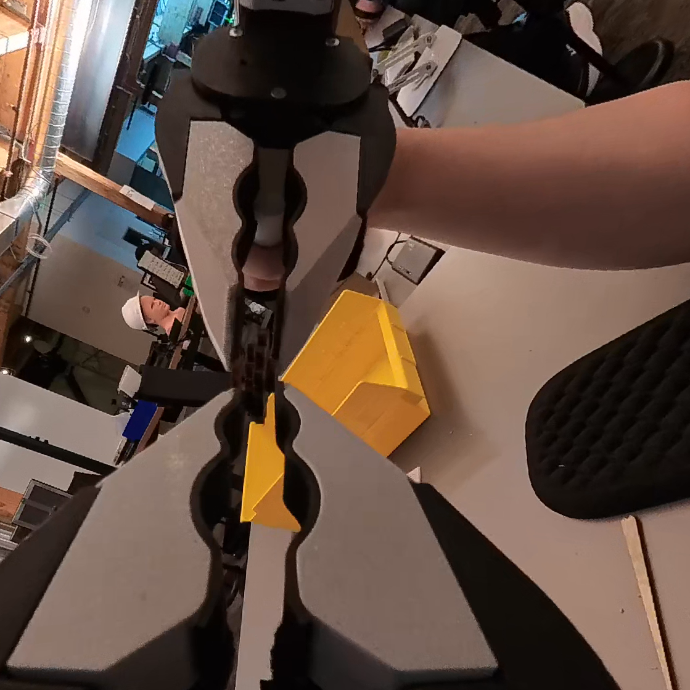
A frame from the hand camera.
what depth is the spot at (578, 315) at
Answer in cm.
Close to 47.8 cm.
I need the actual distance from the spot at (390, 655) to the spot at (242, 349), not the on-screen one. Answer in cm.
Close to 11.2 cm.
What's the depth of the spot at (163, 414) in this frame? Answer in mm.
2539 mm from the camera.
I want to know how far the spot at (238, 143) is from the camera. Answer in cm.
Approximately 20.0 cm.
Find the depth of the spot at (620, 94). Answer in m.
Its depth is about 1.839 m.
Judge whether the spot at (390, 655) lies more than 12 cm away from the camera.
Nope
